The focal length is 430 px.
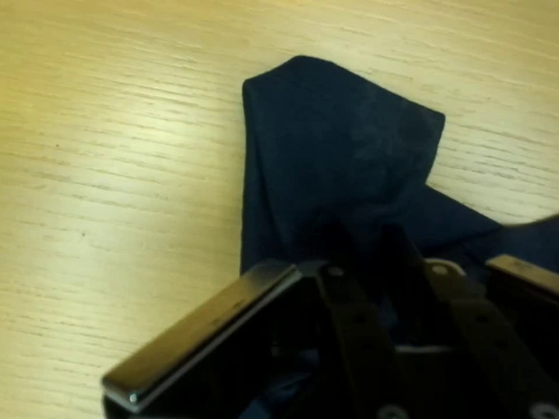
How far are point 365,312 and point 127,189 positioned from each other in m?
0.139

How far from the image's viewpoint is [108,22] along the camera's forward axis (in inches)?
7.61

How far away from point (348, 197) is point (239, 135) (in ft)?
0.191

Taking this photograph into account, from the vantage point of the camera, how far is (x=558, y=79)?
0.648ft

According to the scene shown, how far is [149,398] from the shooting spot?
8.5 cm

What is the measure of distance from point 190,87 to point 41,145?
0.073 metres

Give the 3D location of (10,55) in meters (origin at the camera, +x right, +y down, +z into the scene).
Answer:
(-0.119, -0.068, 0.194)

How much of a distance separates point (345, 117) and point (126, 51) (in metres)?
0.102

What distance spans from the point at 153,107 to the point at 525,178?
179 mm

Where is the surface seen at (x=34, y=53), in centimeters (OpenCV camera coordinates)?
(-10.8, -6.9, 19.4)

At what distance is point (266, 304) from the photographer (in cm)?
11.7

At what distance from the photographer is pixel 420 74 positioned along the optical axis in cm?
19.7

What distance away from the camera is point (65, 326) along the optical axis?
0.207m

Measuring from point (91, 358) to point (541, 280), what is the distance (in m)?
0.195

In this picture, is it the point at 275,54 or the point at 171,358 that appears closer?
the point at 171,358

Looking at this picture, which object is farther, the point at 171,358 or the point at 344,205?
the point at 344,205

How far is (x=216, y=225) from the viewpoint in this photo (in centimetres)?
20.3

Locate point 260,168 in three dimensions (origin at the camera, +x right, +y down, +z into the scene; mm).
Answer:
(-8, -18, 191)

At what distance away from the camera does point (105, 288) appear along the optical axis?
20.6cm

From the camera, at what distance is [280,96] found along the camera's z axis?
7.41 inches
